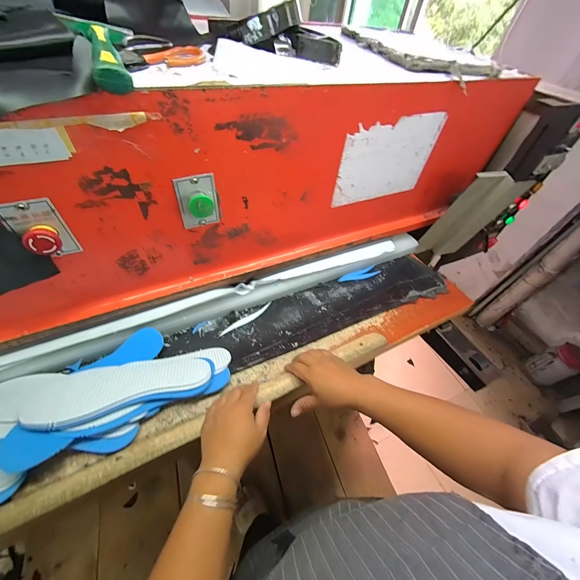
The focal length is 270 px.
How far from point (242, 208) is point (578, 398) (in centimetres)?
215.6

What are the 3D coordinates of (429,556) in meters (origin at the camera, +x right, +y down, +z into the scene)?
(0.096, 0.185, 0.187)

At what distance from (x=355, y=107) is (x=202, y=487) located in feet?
1.935

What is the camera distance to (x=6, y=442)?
1.228 ft

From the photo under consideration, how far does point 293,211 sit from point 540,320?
1944 millimetres

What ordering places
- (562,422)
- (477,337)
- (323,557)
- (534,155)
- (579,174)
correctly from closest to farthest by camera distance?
(323,557), (534,155), (579,174), (562,422), (477,337)

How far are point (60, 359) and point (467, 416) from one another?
676mm

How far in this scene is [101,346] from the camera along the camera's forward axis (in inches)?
20.87

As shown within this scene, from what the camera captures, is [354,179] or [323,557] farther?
[354,179]

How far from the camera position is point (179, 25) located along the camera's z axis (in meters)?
0.525

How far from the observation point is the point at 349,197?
0.591 m

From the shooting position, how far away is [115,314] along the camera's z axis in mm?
501

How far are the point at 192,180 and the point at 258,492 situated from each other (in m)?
1.174

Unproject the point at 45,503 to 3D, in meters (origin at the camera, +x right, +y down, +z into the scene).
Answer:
(-0.307, 0.269, 0.340)

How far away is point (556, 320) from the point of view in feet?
5.288

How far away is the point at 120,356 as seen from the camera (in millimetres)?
501

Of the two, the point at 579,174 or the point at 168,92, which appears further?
the point at 579,174

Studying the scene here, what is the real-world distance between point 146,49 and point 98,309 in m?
0.420

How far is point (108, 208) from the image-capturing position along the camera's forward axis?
0.385 metres

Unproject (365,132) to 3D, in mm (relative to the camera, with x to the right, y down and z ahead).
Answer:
(135, -283, 486)

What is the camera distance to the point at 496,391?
1624 millimetres

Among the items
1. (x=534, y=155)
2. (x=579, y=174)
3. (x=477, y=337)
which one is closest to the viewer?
(x=534, y=155)

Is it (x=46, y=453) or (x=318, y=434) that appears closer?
(x=46, y=453)
